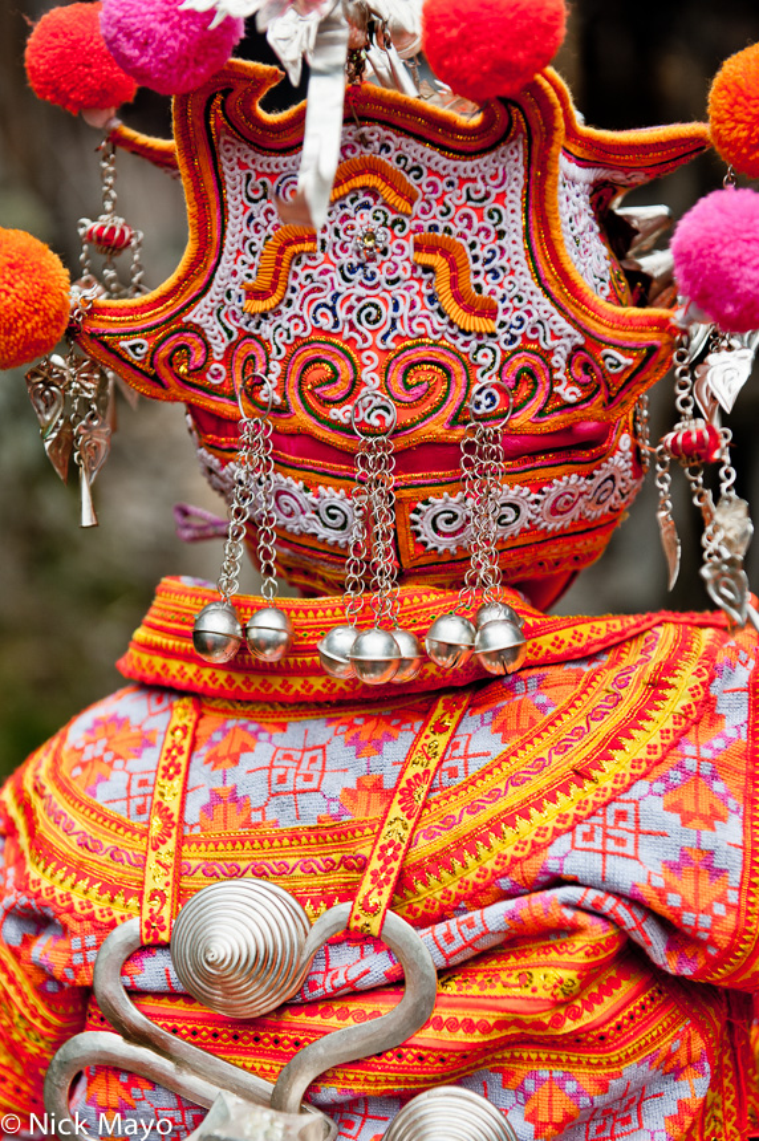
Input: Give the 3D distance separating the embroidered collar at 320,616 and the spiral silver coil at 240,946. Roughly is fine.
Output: 6 inches
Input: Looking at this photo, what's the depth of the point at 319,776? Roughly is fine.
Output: 29 inches
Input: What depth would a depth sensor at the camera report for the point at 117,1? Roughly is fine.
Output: 27 inches
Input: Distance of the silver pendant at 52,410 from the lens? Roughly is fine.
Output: 31 inches
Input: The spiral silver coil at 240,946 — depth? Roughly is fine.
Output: 27 inches
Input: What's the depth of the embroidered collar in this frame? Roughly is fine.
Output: 30 inches
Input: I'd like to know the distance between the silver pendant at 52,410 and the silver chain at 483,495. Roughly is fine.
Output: 8 inches
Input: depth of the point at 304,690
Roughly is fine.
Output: 30 inches
